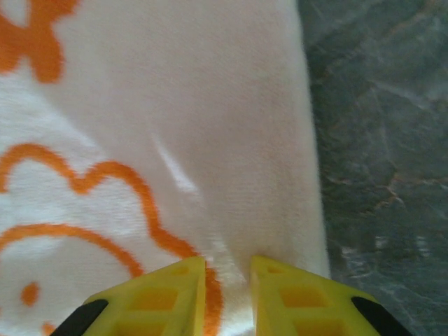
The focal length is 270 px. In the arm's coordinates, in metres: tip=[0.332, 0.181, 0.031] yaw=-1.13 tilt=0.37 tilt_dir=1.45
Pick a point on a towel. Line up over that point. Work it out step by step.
Towel: at (157, 146)
Where the gripper would land: (235, 254)
Offset right in the picture ≈ -0.030 m
Offset up in the picture ≈ 0.040 m
Picture right, in the arm's axes = (cos(yaw), sin(yaw)) = (cos(-1.13), sin(-1.13)) = (0.427, -0.904)
Picture up, in the arm's axes = (-sin(yaw), cos(yaw)) = (0.904, 0.427)
Move = offset right * picture right + offset up * picture up = -0.030 * (0.427, -0.904) + 0.040 * (0.904, 0.427) = (0.023, 0.044) m
New position = tip + move = (0.332, 0.181) + (0.023, 0.044) = (0.355, 0.225) m
Length of the move = sqrt(0.023^2 + 0.044^2) = 0.050 m
Lined up before moving (within 0.02 m)? 0.050 >= 0.02, so no
